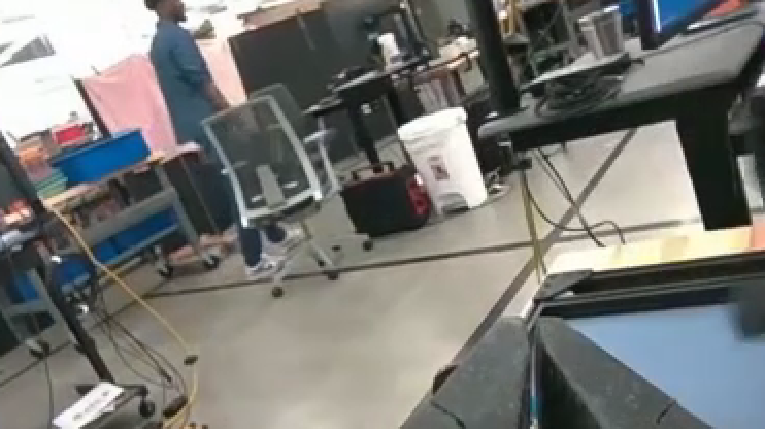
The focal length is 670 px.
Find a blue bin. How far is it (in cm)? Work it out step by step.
Position in the image: (114, 153)
Edges: (65, 173), (145, 143)
Span in the image = sqrt((145 - 65)^2 + (173 - 143)^2) = 85 px
True span: about 56.0 cm
Distance = focal length * true span / span in the image = 670 * 56.0 / 85 = 441.4 cm
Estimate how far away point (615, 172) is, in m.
3.872
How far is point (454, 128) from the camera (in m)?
4.139
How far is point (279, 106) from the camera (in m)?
3.864
